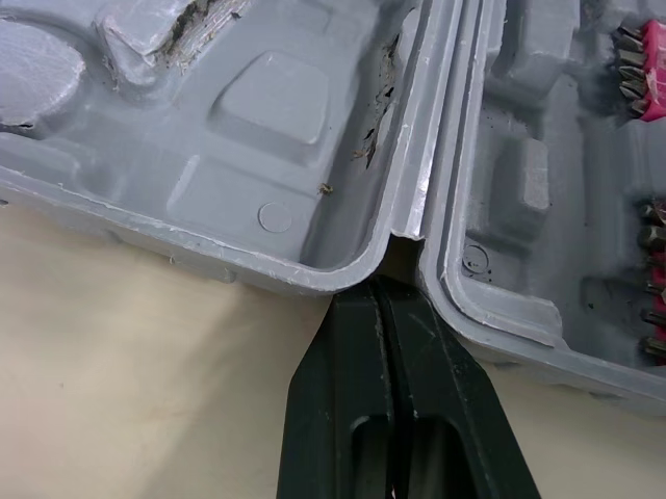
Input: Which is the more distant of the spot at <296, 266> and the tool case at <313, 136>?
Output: The tool case at <313, 136>.
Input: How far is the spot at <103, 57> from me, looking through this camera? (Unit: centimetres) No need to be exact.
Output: 10 cm.
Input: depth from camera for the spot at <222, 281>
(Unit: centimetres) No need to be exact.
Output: 10 cm.
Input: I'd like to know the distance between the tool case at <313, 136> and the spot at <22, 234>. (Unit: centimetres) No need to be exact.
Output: 7 cm.
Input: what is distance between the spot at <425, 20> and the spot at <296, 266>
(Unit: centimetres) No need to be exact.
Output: 8 cm.
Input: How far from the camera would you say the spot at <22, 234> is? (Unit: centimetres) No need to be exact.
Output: 9 cm.
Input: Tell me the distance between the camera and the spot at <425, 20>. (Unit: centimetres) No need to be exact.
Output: 10 cm.
